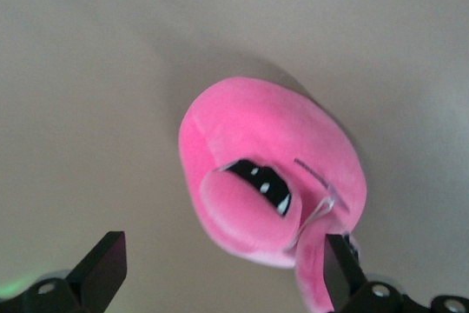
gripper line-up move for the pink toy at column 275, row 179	2.7 cm right, then 2.8 cm up.
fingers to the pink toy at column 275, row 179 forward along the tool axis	3.7 cm.
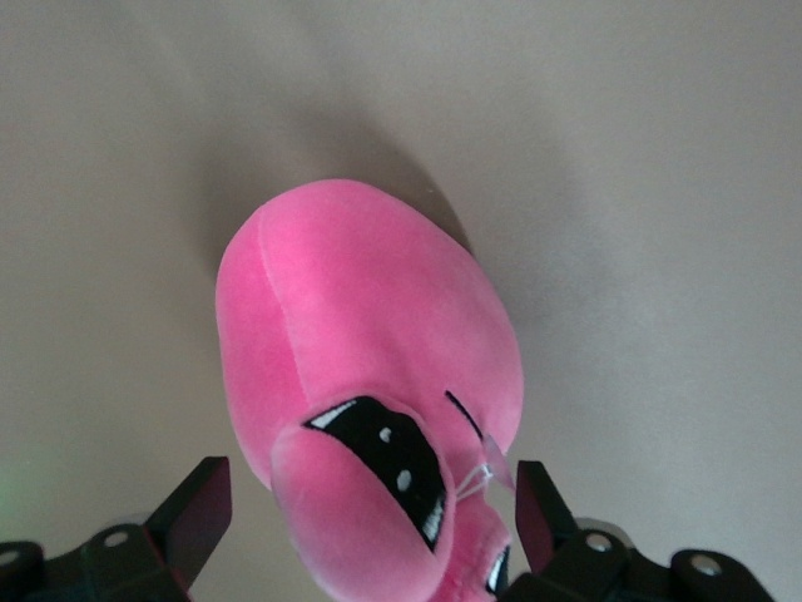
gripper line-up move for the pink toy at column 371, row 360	0.1 cm left, then 4.4 cm up.
